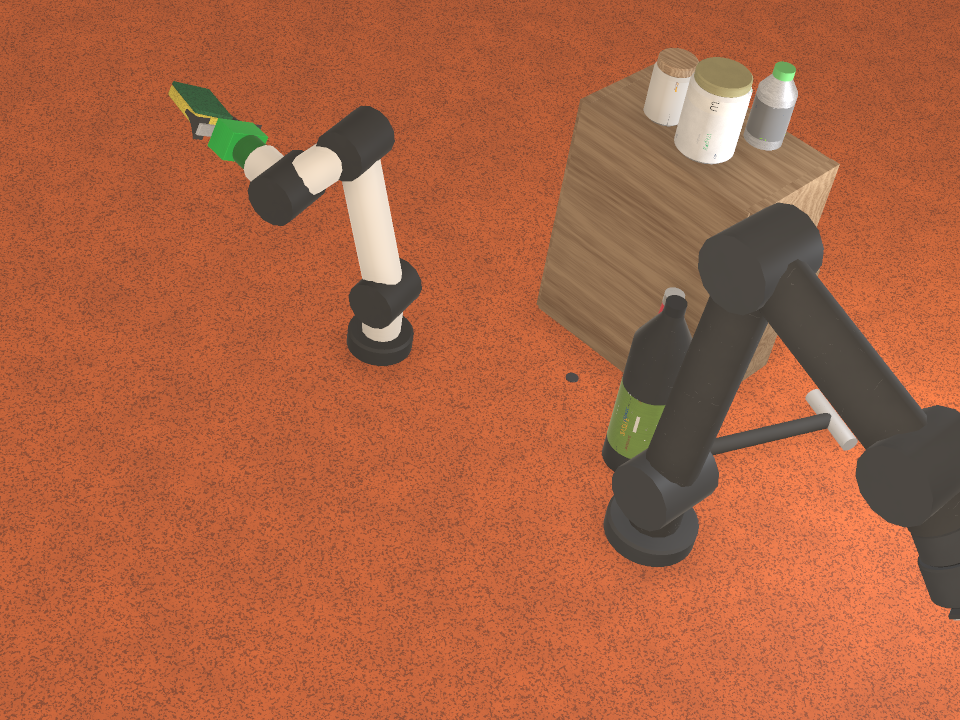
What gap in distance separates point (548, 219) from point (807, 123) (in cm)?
65.7

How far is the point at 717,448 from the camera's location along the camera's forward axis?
90.11 inches

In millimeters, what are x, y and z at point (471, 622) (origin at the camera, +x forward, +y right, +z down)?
(2023, -11, 348)

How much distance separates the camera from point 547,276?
2.445 meters

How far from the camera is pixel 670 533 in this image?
6.989 ft

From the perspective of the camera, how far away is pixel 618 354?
7.876 feet

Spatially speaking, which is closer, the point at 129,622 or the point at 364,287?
the point at 129,622

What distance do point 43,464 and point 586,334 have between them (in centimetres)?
85.9

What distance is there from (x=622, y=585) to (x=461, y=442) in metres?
0.331

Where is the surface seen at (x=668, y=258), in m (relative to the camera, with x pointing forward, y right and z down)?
(2.228, 0.275, -0.148)

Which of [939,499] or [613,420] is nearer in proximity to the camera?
[939,499]

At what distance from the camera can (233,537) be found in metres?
2.072

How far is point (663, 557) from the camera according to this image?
211.4cm

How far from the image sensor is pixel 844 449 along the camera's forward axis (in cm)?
234.7

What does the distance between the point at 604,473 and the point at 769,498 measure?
0.248 metres

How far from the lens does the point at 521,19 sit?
313.4cm
